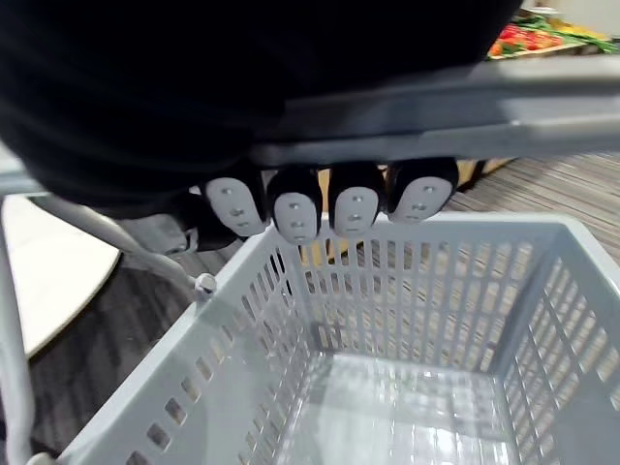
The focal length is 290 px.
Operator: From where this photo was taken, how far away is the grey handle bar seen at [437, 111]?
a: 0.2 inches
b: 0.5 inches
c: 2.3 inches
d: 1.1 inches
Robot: c
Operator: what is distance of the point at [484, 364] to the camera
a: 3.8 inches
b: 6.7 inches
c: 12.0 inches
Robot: c
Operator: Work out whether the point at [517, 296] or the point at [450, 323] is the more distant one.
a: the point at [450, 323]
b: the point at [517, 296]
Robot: a
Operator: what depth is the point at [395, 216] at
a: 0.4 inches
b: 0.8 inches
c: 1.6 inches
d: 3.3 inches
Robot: d
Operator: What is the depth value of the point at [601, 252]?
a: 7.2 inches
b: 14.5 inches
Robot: a
